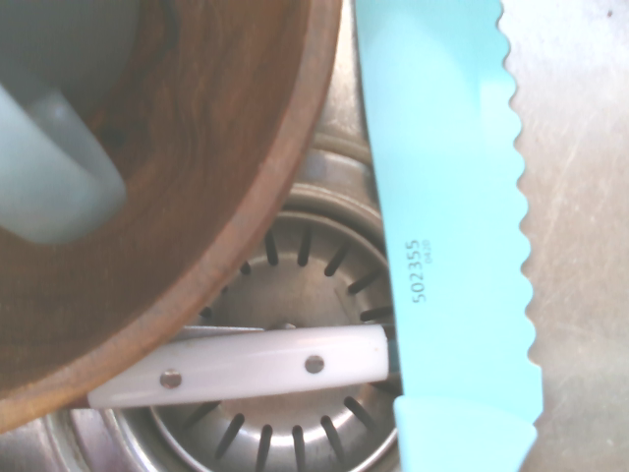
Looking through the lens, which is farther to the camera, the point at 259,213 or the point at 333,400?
the point at 333,400

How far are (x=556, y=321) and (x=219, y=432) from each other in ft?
0.33

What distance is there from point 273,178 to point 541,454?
0.11 meters

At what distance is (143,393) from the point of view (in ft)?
0.49

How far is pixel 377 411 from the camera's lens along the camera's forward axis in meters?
0.17

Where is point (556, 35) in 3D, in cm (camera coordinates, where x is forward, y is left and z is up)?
(16.5, -6.6, 5.3)

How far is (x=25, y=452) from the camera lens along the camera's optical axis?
0.16 meters

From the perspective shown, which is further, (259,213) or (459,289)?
(459,289)

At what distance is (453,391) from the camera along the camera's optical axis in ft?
0.53

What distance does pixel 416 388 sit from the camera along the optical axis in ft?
0.53

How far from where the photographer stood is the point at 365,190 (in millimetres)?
163

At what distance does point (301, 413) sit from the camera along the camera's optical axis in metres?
0.17

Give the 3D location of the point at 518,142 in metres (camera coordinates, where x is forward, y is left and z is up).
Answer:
(0.165, -0.056, 0.024)

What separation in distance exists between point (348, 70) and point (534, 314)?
0.08 meters

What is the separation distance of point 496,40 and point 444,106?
0.90 inches

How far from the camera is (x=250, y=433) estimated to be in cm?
17.3

